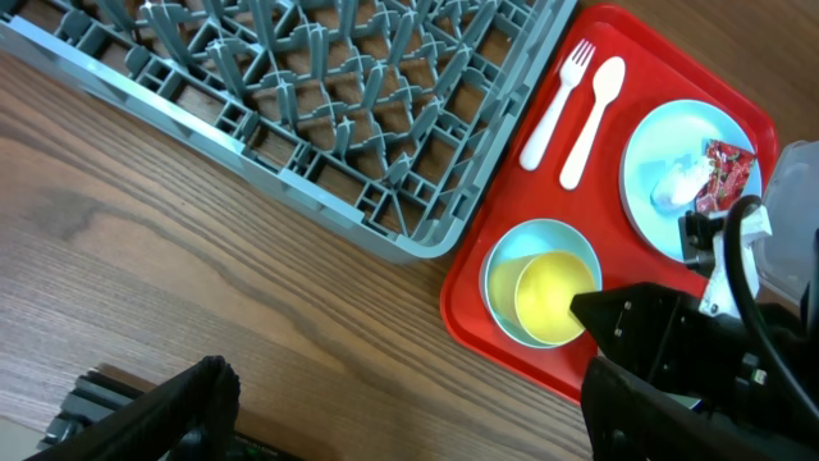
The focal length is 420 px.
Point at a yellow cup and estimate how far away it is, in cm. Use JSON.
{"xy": [535, 282], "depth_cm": 33.7}
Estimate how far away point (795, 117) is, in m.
0.52
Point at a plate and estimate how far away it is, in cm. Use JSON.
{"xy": [686, 122], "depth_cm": 47.1}
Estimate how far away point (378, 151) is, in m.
0.39
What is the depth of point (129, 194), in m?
0.36
